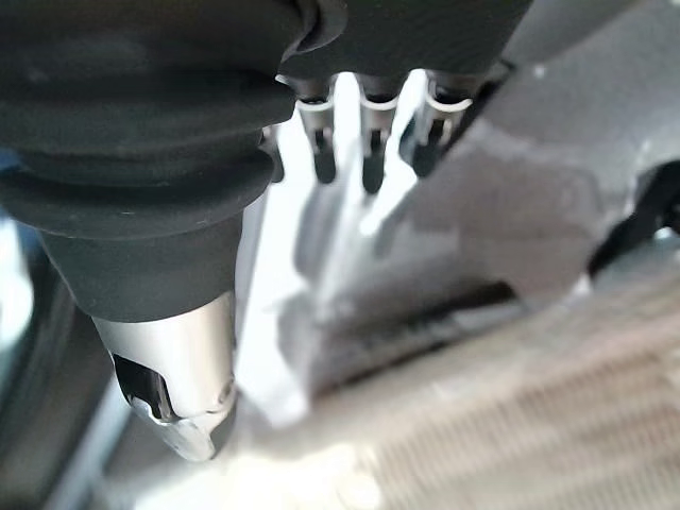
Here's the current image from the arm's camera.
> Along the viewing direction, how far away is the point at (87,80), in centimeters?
4.3 cm
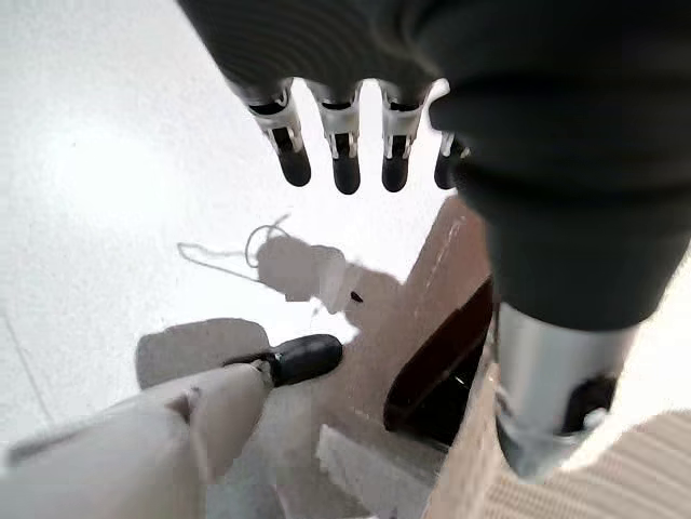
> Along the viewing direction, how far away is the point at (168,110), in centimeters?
53.8 cm
